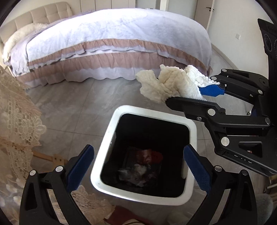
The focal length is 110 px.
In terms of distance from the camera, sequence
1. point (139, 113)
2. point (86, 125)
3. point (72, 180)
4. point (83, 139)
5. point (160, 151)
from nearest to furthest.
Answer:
point (72, 180) < point (139, 113) < point (160, 151) < point (83, 139) < point (86, 125)

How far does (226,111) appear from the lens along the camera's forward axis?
631 millimetres

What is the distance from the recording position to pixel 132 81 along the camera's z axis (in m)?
0.754

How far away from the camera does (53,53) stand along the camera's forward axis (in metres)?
0.511

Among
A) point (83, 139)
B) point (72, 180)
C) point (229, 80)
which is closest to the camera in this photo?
point (72, 180)

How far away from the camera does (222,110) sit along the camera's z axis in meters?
0.077

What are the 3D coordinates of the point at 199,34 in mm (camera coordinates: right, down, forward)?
(326, -418, 408)

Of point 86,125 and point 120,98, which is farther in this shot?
point 120,98

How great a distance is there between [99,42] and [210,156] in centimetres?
87.4

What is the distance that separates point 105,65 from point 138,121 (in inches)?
20.87

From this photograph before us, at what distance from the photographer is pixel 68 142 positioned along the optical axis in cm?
48.9

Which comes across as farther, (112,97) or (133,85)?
(133,85)

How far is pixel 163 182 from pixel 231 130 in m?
0.359

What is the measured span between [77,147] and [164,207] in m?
0.500

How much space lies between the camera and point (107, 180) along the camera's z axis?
0.212m

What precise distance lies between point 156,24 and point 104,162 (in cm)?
59.2

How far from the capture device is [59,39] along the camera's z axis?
44.0cm

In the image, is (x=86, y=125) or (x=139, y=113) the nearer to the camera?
(x=139, y=113)

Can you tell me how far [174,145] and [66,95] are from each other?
2.514ft

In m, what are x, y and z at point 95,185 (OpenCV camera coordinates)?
(-0.081, 0.136, 0.162)

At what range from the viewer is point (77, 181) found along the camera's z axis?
0.069 meters

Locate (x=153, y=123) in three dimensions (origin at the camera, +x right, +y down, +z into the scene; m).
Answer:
(0.038, 0.029, 0.279)

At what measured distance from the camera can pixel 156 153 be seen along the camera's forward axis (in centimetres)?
43.6
